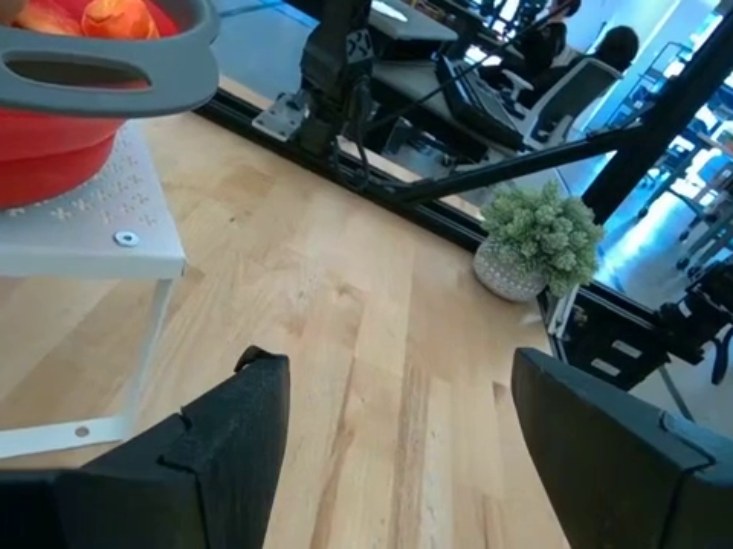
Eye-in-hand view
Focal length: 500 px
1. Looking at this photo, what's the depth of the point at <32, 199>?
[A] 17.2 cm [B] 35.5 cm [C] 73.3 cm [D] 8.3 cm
A
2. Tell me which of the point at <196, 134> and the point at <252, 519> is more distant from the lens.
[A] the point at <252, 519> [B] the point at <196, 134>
B
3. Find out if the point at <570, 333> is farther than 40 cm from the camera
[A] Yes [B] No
A
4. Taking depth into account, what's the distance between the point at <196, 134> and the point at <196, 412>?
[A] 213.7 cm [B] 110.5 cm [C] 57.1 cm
C
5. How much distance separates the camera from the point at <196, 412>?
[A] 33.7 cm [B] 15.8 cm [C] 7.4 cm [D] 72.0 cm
C
